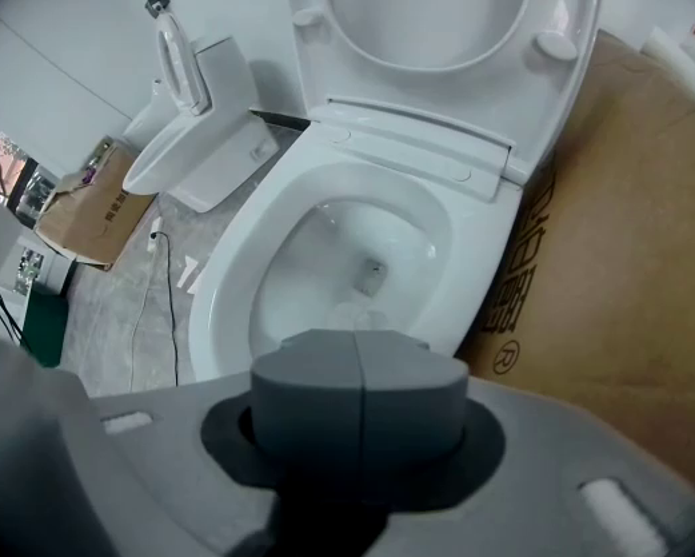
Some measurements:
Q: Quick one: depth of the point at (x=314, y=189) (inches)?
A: ~12.9 in
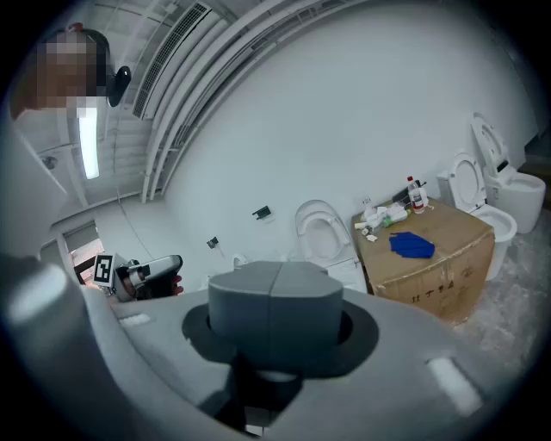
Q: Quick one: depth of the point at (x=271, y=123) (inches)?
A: ~44.8 in
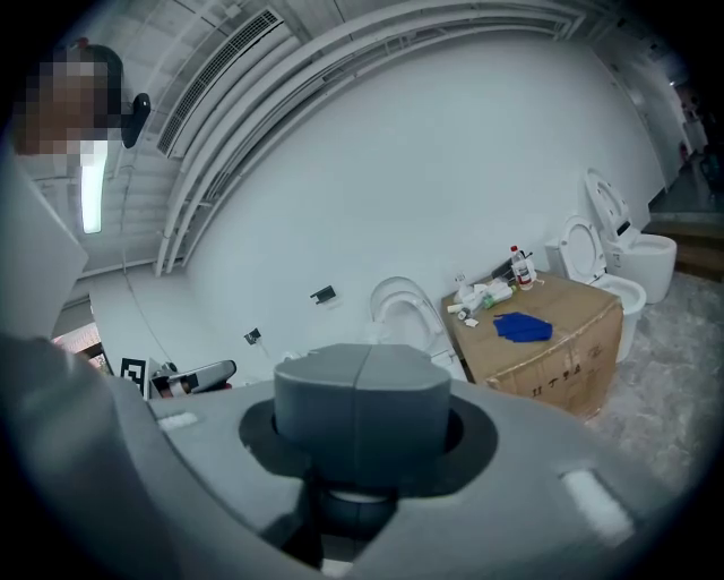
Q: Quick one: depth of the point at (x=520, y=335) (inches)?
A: ~17.9 in
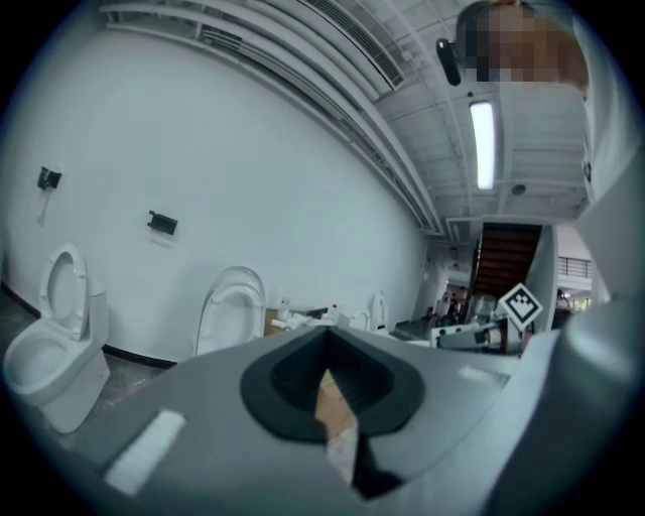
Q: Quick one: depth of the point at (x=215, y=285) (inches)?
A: ~27.6 in
